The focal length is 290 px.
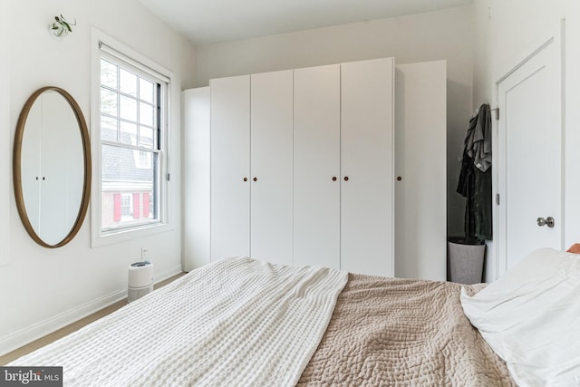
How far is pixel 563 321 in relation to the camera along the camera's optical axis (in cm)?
73

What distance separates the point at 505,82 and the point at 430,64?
0.65 m

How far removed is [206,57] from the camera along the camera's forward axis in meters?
3.76

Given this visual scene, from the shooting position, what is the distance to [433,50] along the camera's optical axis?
3.00 metres

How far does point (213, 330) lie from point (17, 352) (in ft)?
6.22

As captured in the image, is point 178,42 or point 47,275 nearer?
point 47,275

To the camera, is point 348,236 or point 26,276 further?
point 348,236

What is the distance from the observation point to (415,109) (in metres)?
2.66

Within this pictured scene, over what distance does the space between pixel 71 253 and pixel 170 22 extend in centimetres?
257

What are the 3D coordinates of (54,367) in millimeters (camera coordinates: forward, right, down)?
(770, -625, 463)

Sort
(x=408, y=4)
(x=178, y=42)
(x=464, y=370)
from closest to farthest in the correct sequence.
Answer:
(x=464, y=370)
(x=408, y=4)
(x=178, y=42)

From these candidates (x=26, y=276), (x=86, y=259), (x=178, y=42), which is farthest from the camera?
(x=178, y=42)

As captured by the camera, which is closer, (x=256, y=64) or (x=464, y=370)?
(x=464, y=370)

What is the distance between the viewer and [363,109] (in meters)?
2.71

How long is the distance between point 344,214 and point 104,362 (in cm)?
228

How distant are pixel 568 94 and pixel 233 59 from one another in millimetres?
3260

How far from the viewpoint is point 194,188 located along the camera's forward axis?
345cm

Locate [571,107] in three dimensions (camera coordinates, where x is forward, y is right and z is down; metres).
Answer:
(1.47, 1.43, -0.44)

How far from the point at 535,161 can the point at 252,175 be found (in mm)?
2320

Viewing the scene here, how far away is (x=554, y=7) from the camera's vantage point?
158 cm

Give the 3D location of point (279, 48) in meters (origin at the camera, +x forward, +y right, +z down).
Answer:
(3.46, -0.12, -1.73)

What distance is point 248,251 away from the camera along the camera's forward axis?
313cm

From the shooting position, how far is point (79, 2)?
2299mm
